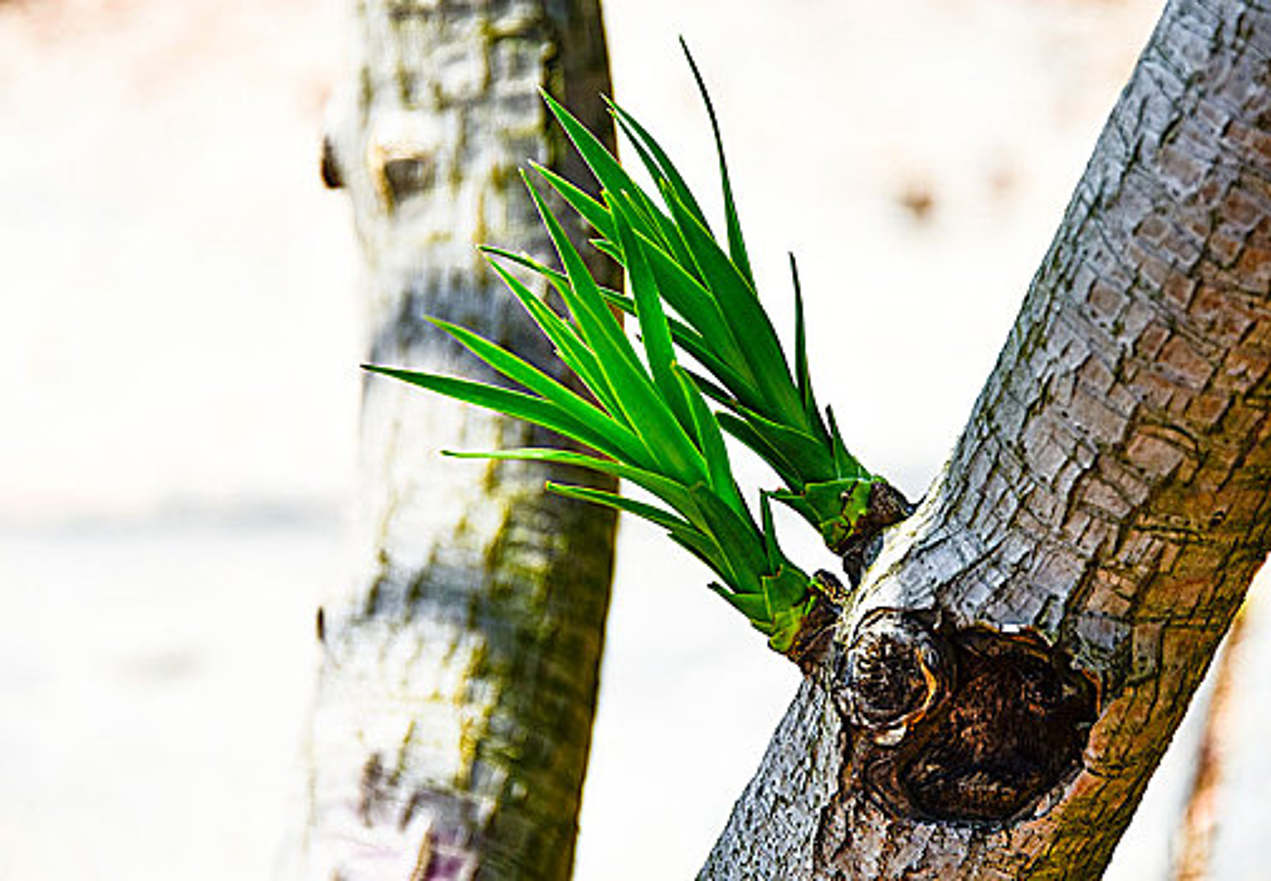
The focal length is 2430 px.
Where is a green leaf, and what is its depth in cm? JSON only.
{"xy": [622, 363], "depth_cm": 104.8}
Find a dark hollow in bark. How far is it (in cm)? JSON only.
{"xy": [962, 718], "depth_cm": 100.0}
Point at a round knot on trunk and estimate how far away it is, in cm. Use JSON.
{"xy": [894, 673], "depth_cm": 98.4}
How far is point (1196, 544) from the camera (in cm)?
94.7
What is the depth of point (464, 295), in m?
1.41
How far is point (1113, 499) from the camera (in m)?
0.94
